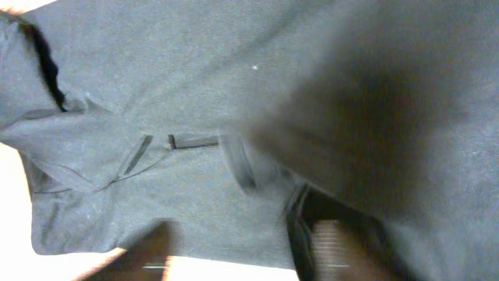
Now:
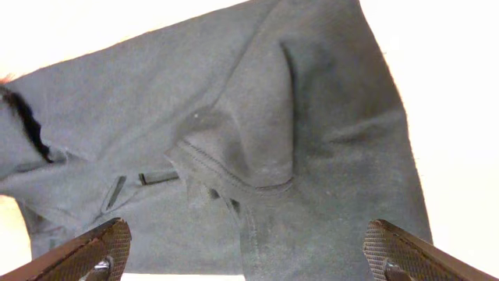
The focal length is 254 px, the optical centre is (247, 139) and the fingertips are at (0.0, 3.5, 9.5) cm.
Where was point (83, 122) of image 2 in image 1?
[112, 63]
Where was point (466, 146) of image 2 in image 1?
out of view
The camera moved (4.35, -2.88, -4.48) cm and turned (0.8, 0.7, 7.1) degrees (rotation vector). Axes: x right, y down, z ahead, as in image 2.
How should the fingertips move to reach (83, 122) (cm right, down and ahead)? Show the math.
Same point in image 1: (112, 63)
Lens distortion: small
Corrected for the turn = (112, 63) rotated by (-0.8, -0.7, -7.1) degrees = (100, 84)
Shift in y = 84 - 122 = -38 px
Pixels from centre = 84 - 139 = -55 px
Depth = (focal length * move down - pixels from centre * move ahead) / shift = (254 * (-2.88) - (-55) * (-4.48)) / (-38) = (-731.52 - 246.4) / (-38) = -977.92 / (-38) = 25.7 cm
Right of the camera: about -16.8 cm
Down from the camera: about -1.7 cm
From the fingertips = (right, down, depth) - fingertips = (-16.8, -1.7, 25.7) - (0.0, 3.5, 9.5) = (-16.8, -5.2, 16.2) cm
Is that point where the fingertips would close? no
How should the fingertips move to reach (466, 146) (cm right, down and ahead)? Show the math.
Same point in image 1: out of view, so can't triangulate
Estimated depth: about 15.8 cm
Right of the camera: about 13.9 cm
Down from the camera: about 0.4 cm
From the fingertips = (right, down, depth) - fingertips = (13.9, 0.4, 15.8) - (0.0, 3.5, 9.5) = (13.9, -3.1, 6.3) cm
Is that point where the fingertips would close? no
